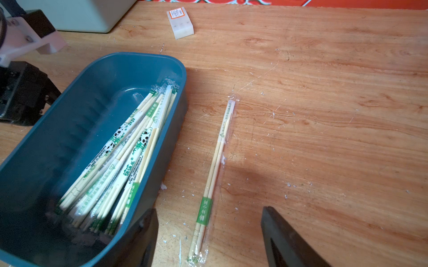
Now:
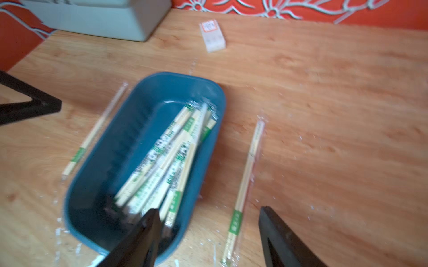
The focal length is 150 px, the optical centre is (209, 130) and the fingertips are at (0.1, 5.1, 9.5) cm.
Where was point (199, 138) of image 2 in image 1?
[161, 122]
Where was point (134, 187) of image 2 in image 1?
[84, 184]
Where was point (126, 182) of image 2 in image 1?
[77, 179]
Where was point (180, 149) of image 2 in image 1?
[141, 136]
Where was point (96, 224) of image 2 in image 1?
[32, 235]
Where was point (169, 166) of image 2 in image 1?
[127, 156]
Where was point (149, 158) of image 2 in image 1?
[104, 149]
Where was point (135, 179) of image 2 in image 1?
[86, 174]
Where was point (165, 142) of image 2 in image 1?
[125, 131]
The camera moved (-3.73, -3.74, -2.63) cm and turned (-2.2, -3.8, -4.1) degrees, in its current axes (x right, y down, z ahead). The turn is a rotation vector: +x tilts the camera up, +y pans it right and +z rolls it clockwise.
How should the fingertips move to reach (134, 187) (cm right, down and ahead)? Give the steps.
In image 1: (84, 184)
Lens distortion: small
With the camera's turn undone = (84, 184) rotated by (2.2, 3.8, 4.1) degrees = (98, 167)
Disparity in x = 98 - 134 = -36 px
Pixels from centre = 98 - 209 = -111 px
Depth = (focal length · move right - pixels from centre · move ahead) / disparity = (150 · (-3.73) - (-111) · (-2.63)) / (-36) = (-559.5 - 291.93) / (-36) = -851.43 / (-36) = 23.7 cm
Right of the camera ≈ -11.9 cm
Down from the camera ≈ 8.4 cm
From the fingertips = (right, down, depth) - fingertips = (-11.9, 8.4, 23.7) - (0.1, 5.1, 9.5) = (-12.0, 3.3, 14.2) cm
If I closed now, would that point be between the fingertips? no
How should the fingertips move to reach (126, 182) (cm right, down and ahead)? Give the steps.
In image 1: (77, 179)
Lens distortion: small
With the camera's turn undone = (77, 179) rotated by (2.2, 3.8, 4.1) degrees = (92, 162)
Disparity in x = 92 - 126 = -34 px
Pixels from centre = 92 - 209 = -117 px
Depth = (focal length · move right - pixels from centre · move ahead) / disparity = (150 · (-3.73) - (-117) · (-2.63)) / (-34) = (-559.5 - 307.71) / (-34) = -867.21 / (-34) = 25.5 cm
Right of the camera ≈ -14.1 cm
Down from the camera ≈ 8.2 cm
From the fingertips = (right, down, depth) - fingertips = (-14.1, 8.2, 25.5) - (0.1, 5.1, 9.5) = (-14.2, 3.1, 16.0) cm
If I closed now, would that point be between the fingertips? no
